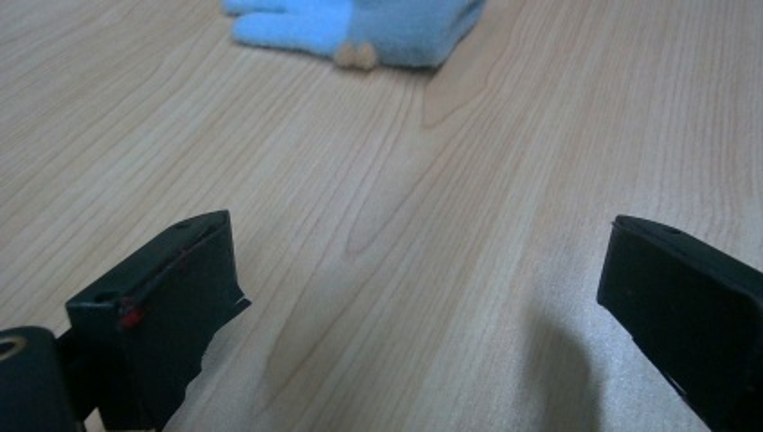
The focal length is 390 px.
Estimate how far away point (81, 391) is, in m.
0.06
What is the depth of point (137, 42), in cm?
19.3
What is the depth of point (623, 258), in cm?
8.1
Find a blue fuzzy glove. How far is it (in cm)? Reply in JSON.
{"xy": [364, 31], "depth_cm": 16.3}
